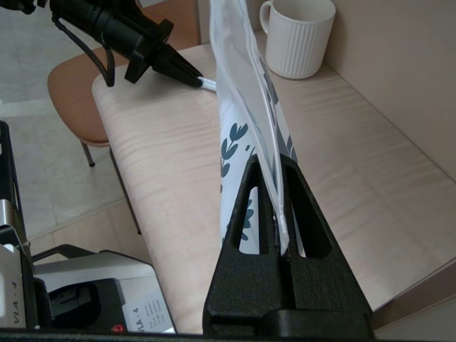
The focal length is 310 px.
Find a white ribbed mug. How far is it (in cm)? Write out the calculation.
Location: (297, 26)
Endpoints: (267, 39), (327, 39)
Size in pixels = 327 - 267 = 60 px
Real size: about 8.6 cm
Depth = focal length * real size / size in pixels = 310 * 8.6 / 60 = 44.4 cm
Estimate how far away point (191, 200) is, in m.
0.348
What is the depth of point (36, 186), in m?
1.291
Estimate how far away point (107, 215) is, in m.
1.209
